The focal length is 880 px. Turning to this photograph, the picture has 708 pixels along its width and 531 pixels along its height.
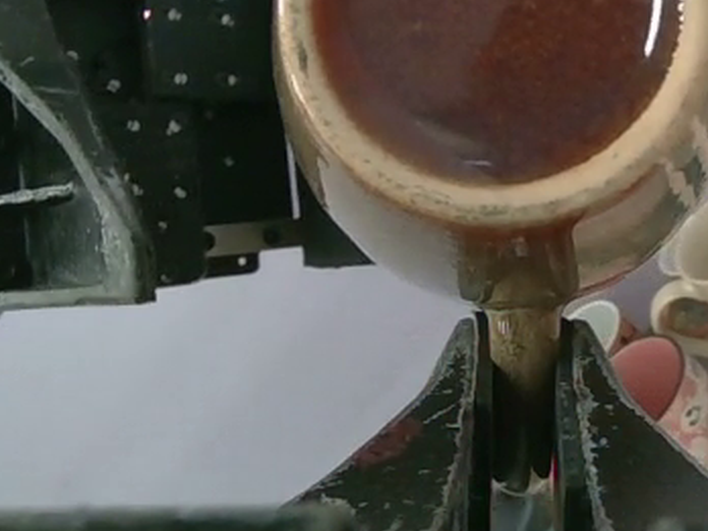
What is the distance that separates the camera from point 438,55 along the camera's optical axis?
9.8cm

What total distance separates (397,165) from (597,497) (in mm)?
40

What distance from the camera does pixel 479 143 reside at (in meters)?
0.095

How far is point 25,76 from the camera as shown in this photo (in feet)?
0.655

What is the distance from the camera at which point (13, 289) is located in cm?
22.4

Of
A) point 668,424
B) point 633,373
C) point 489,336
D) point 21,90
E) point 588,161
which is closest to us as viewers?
point 588,161

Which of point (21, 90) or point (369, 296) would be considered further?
point (369, 296)

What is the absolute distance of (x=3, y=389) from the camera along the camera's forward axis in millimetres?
699

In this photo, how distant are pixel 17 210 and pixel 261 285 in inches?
18.75

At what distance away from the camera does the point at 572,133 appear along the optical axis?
93 mm

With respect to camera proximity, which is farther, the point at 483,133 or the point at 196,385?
the point at 196,385

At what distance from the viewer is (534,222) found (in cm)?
9.3

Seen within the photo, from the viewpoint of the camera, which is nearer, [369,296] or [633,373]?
[633,373]

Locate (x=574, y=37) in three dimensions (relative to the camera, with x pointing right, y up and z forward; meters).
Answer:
(0.024, 0.025, 0.094)

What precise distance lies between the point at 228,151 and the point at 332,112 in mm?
174

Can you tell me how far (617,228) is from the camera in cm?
9.7

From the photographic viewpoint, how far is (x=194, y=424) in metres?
0.725

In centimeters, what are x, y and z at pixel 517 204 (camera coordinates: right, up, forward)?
(1.7, 0.6, 9.3)

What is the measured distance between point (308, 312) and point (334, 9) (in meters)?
0.615

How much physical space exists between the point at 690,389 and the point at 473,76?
1.510 ft

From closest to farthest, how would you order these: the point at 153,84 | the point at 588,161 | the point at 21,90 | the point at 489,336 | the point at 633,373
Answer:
the point at 588,161
the point at 489,336
the point at 21,90
the point at 153,84
the point at 633,373

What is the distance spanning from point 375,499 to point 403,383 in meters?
0.667

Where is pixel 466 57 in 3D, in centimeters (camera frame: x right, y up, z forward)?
(1.3, 2.3, 9.7)
